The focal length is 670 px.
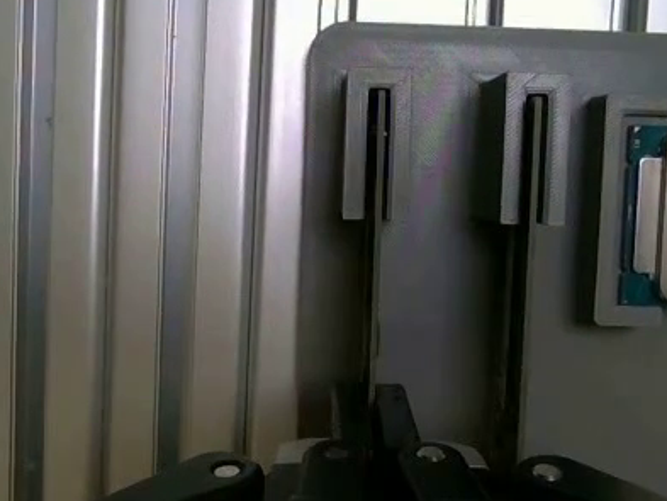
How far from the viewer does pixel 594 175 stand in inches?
6.65

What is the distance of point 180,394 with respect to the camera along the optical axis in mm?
188

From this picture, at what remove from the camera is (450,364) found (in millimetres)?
180

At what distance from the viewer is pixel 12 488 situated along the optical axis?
0.608ft

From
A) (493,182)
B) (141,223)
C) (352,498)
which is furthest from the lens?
(141,223)

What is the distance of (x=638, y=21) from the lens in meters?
0.181

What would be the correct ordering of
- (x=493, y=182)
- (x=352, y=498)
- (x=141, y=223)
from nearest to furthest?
1. (x=352, y=498)
2. (x=493, y=182)
3. (x=141, y=223)

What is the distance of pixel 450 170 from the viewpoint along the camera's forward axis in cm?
17.5

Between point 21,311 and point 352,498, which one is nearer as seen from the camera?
point 352,498

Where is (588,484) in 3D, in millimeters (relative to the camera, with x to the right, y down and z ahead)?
(38, 35, 101)

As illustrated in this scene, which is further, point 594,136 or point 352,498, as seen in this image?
point 594,136

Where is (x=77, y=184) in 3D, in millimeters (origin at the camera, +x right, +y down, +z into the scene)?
(-70, -18, 179)

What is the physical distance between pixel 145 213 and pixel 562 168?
10.8cm

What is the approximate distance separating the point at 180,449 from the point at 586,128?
14.0 centimetres

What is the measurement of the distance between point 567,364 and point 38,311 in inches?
5.70

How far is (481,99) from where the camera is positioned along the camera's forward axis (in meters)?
0.173

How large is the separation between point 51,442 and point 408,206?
0.118 m

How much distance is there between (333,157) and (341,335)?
0.157 feet

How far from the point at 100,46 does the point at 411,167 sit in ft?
0.294

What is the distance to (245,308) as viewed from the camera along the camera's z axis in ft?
0.605

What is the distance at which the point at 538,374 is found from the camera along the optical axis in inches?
7.12

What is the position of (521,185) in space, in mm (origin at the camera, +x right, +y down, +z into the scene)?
(43, -15, 153)
